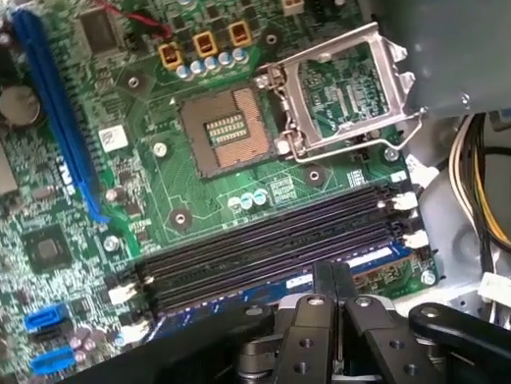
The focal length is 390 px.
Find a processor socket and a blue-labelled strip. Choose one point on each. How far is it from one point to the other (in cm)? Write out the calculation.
Processor socket: pixel (228, 130), depth ~ 20.3 cm
Blue-labelled strip: pixel (374, 258), depth ~ 18.6 cm
Offset in the image plane ~ 9.7 cm
Depth offset = 20.3 - 18.6 = 1.7 cm
Distance = sqrt(offset in the image plane**2 + depth offset**2) = sqrt(9.7**2 + 1.7**2) = 9.8 cm
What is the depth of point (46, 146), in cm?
19.9
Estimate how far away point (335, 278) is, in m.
0.147
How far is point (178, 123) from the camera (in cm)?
20.1
